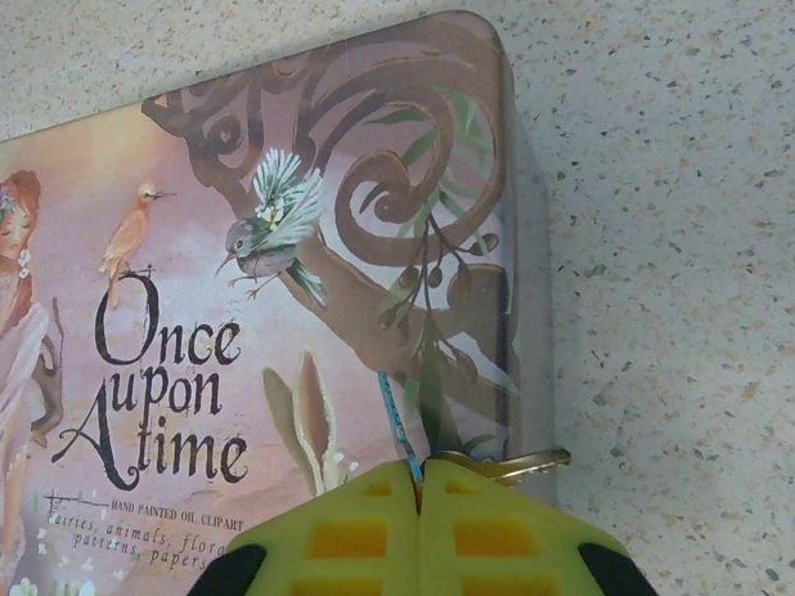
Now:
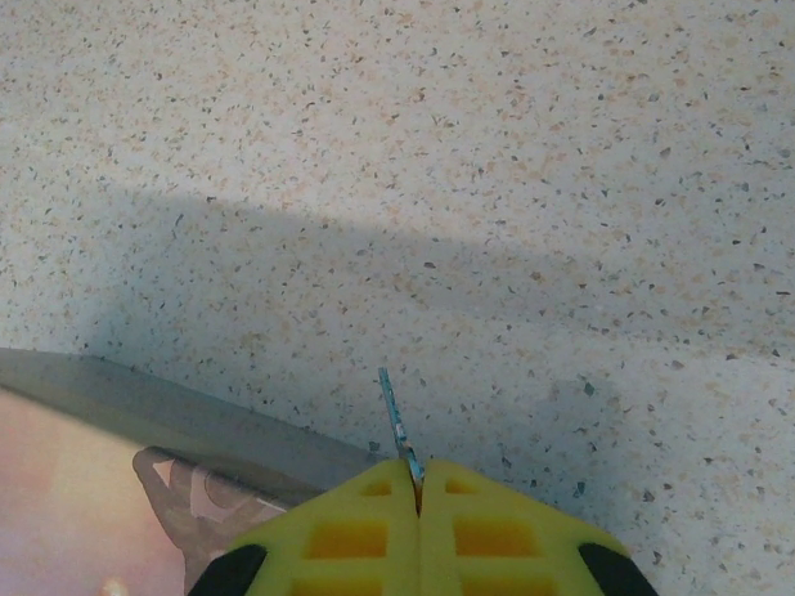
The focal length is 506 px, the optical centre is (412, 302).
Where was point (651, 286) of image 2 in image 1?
[543, 20]
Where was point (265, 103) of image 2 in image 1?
out of view
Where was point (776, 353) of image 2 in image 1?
[646, 37]
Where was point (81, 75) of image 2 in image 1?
[88, 15]
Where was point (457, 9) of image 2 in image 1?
out of view
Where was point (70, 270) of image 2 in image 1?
hidden
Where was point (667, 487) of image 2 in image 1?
[574, 164]
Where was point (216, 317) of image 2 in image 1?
hidden
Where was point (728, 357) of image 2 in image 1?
[610, 52]
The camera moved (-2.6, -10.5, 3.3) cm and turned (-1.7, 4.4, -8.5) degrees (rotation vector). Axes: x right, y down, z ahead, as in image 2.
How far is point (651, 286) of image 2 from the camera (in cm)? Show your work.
Same point in image 1: (543, 20)
Lens distortion: small
With the camera's turn undone = (543, 20) rotated by (1.7, -4.4, 8.5) degrees = (545, 26)
Parallax in y = 26 - 286 = -260 px
Pixels from centre = 26 - 302 = -276 px
Depth = (focal length * move down - pixels from centre * move ahead) / parallax = (506 * (-10.5) - (-276) * 3.3) / (-260) = (-5313 - (-910.8)) / (-260) = -4402.2 / (-260) = 16.9 cm
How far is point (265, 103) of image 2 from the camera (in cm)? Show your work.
Same point in image 1: out of view, so can't triangulate
Estimated depth ~ 23.0 cm
